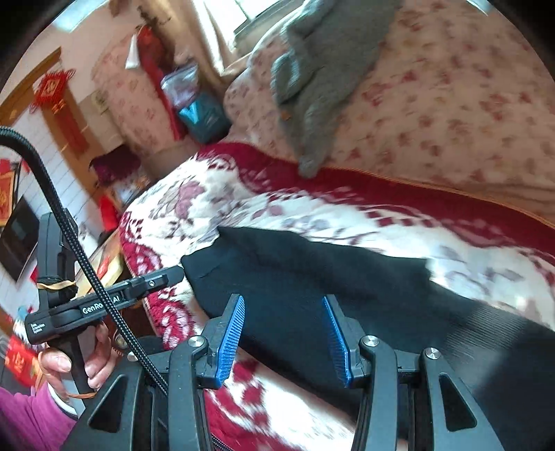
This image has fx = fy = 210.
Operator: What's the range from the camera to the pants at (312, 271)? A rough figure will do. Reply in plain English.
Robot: The camera is separated from the pants at (312, 271) by 23 centimetres.
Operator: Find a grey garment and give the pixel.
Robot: (312, 87)
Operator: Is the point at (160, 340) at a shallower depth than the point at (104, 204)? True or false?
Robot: true
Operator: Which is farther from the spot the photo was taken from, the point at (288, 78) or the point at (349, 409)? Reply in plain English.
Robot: Checking the point at (288, 78) against the point at (349, 409), the farther from the camera turns out to be the point at (288, 78).
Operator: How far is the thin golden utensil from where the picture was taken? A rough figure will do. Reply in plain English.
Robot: I can't spot any thin golden utensil.
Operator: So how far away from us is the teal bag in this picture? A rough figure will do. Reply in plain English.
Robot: The image puts the teal bag at a depth of 85 centimetres.
